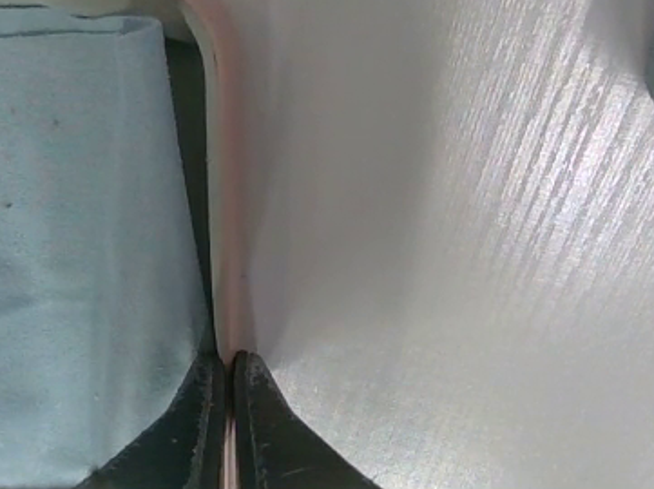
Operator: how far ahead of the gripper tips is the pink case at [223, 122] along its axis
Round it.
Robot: 2 cm
